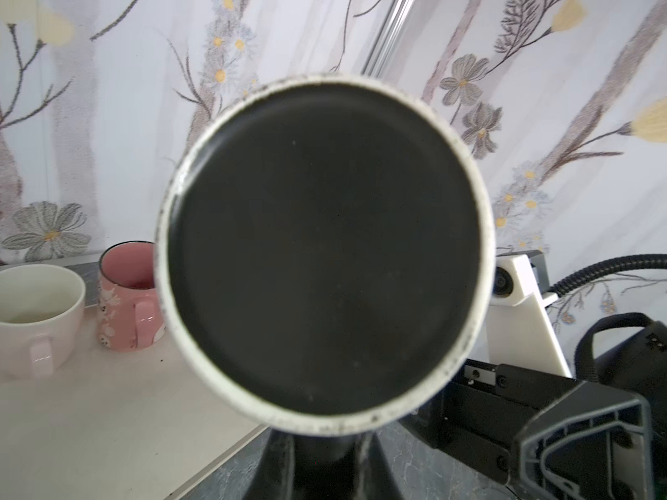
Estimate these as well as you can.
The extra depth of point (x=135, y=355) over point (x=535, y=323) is 17.6 cm.
